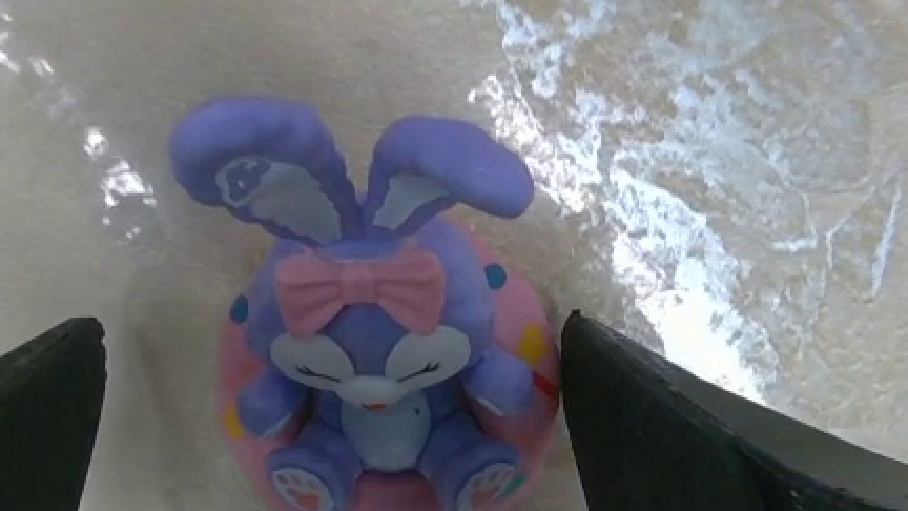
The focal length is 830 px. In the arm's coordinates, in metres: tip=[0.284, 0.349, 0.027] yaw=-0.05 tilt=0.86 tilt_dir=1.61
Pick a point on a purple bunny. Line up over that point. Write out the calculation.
Purple bunny: pixel (368, 301)
Where the gripper would land: (328, 335)
Gap right in the image ≈ 0.009 m
Gap up in the image ≈ 0.010 m
Image right, in the arm's axes = (cos(yaw), sin(yaw)) = (cos(-0.05), sin(-0.05)) = (0.999, -0.050)
Image up, in the arm's axes = (-sin(yaw), cos(yaw)) = (0.050, 0.999)
Move = gap right × image right + gap up × image up = 0.009 × (0.999, -0.050) + 0.010 × (0.050, 0.999) = (0.009, 0.010) m
New position = tip + move = (0.284, 0.349) + (0.009, 0.010) = (0.293, 0.359) m
Length of the move = √(0.009² + 0.010²) = 0.013 m
Lined up before the move (within 0.02 m)? 0.013 < 0.02, so yes
